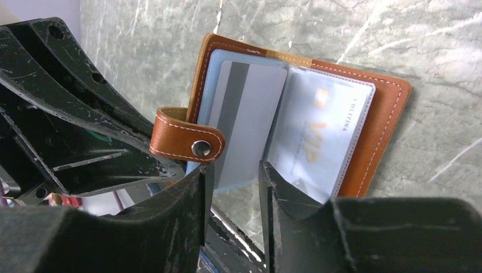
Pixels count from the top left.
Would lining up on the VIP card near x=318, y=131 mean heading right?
yes
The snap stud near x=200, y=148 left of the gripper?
yes
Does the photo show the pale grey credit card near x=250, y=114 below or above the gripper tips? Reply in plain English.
In the photo, the pale grey credit card near x=250, y=114 is above the gripper tips.
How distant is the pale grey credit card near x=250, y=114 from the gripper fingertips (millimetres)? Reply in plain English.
Right now, the pale grey credit card near x=250, y=114 is 34 millimetres from the gripper tips.
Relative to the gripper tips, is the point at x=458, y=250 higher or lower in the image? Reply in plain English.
The point at x=458, y=250 is lower in the image.
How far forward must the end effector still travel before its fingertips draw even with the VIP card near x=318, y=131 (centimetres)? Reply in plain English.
Ignoring sideways offset, the VIP card near x=318, y=131 is ahead of the fingertips along the tool axis by 1.7 centimetres.
